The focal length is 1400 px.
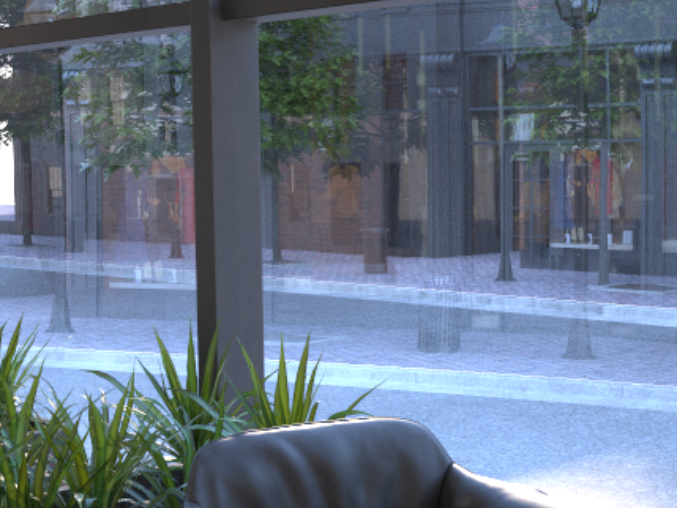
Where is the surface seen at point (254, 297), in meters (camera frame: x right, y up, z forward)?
(-0.28, -0.14, 4.65)

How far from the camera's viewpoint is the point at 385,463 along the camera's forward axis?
12.1 feet

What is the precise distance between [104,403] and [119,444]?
650mm

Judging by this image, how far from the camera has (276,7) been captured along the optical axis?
431cm

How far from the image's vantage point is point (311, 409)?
13.6 ft

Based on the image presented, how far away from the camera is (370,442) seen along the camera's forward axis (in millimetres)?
3693

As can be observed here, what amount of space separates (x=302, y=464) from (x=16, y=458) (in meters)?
0.72

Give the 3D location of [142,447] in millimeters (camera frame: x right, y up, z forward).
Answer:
(-509, -503, 3673)

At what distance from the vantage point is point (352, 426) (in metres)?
3.70

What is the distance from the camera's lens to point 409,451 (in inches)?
147

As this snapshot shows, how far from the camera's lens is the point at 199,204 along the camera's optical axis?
15.0 ft

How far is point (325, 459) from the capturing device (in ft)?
11.8

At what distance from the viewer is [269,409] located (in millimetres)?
4022

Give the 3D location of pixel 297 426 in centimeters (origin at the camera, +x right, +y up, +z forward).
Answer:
(-11, -45, 366)
